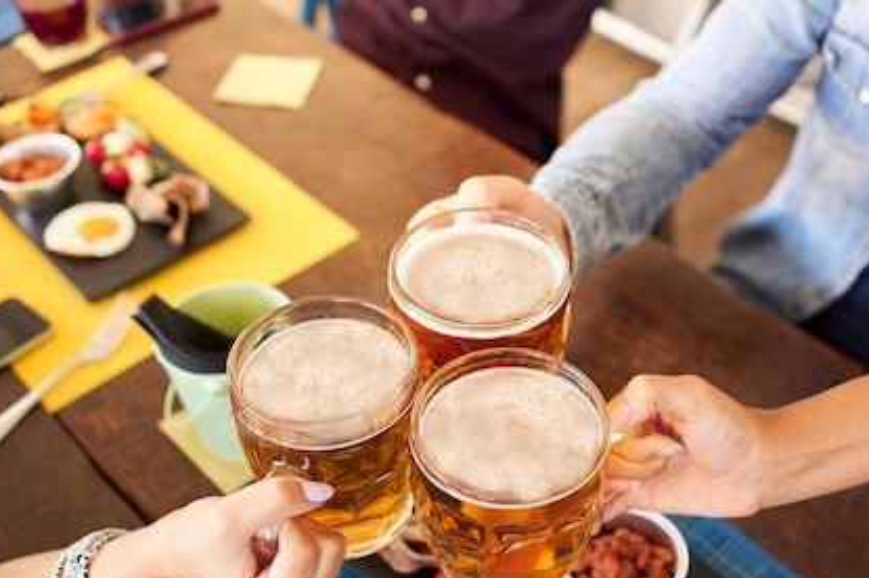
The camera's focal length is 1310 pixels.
Query: In terms of distance from the camera, does the silver fork at pixel (36, 392) exceed the beer glass at pixel (507, 472)? (yes/no)
Result: yes
Query: Is the surface at (149, 271) more in the foreground than the foamy beer glass at pixel (331, 409)? (yes/no)
Result: no
Query: How far from the camera would you say the surface at (45, 570) is?
Result: about 0.74 m
Query: From the camera, how far is the surface at (57, 428)?
Result: about 0.88 m
Query: Estimate the true distance between the silver fork at pixel (36, 392) and the surface at (279, 507).
Result: about 0.35 m
Query: Tell me the distance from the camera to the surface at (279, 507).
Result: about 0.62 m
